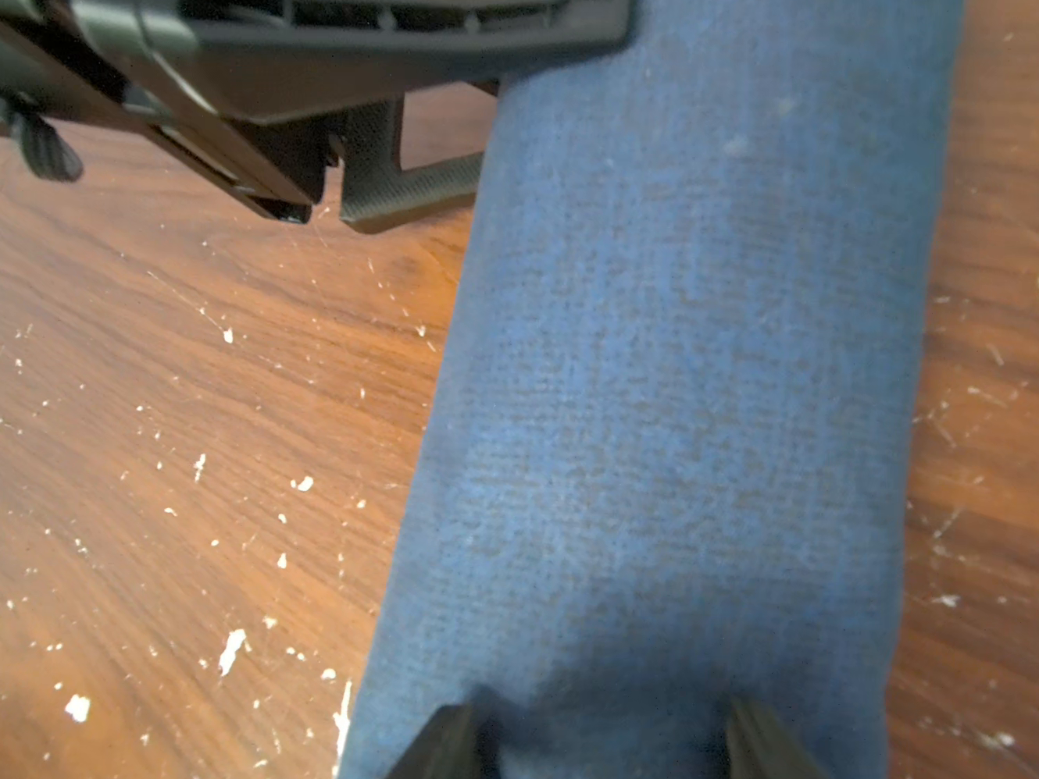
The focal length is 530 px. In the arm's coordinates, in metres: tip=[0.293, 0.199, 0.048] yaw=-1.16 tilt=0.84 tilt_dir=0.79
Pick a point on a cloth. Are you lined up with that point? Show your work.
Cloth: pixel (681, 372)
Spot straight below the gripper: (564, 734)
Offset right in the image ≈ 0.026 m
Offset up in the image ≈ 0.060 m
Image right, in the arm's axes = (cos(yaw), sin(yaw)) = (cos(-1.16), sin(-1.16)) = (0.399, -0.917)
Image up, in the arm's axes = (-sin(yaw), cos(yaw)) = (0.917, 0.399)
Move = offset right × image right + offset up × image up = 0.026 × (0.399, -0.917) + 0.060 × (0.917, 0.399) = (0.065, 0.000) m
Goal = tip + move = (0.293, 0.199) + (0.065, 0.000) = (0.358, 0.199) m
Distance to move = √(0.065² + 0.000²) = 0.065 m
Lined up (within 0.02 m)? 0.065 ≥ 0.02, so no
